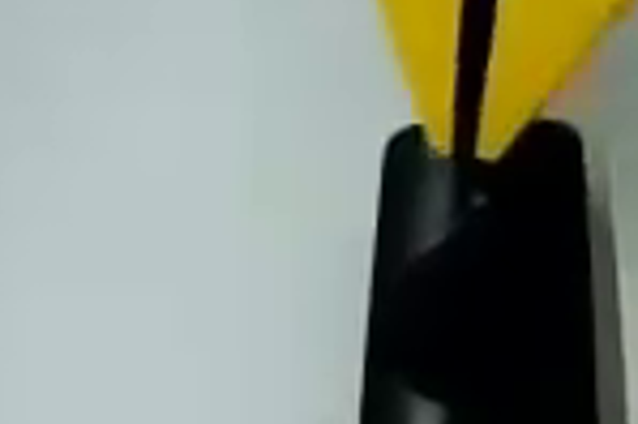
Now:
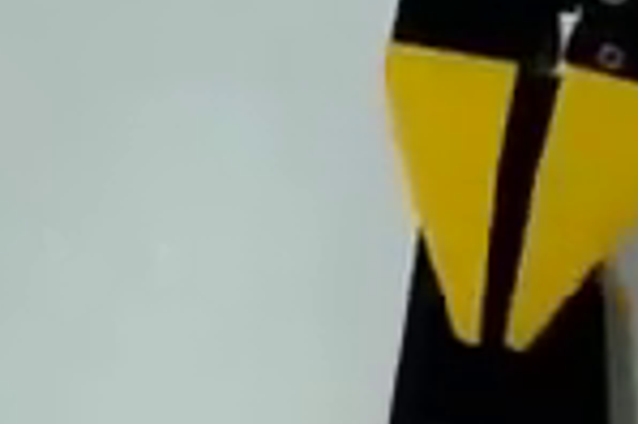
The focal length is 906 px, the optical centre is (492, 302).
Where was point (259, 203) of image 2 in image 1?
[200, 115]
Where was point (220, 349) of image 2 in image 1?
[172, 289]
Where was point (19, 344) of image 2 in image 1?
out of view
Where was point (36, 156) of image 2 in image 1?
out of view
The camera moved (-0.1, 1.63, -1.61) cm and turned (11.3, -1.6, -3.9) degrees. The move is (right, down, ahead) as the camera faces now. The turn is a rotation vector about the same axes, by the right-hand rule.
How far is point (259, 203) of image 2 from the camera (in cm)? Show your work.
In image 1: (200, 115)
Lens distortion: too large to triangulate
Depth ≈ 20.8 cm
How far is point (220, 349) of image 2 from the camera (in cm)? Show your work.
In image 1: (172, 289)
Lens distortion: too large to triangulate
Depth ≈ 17.9 cm
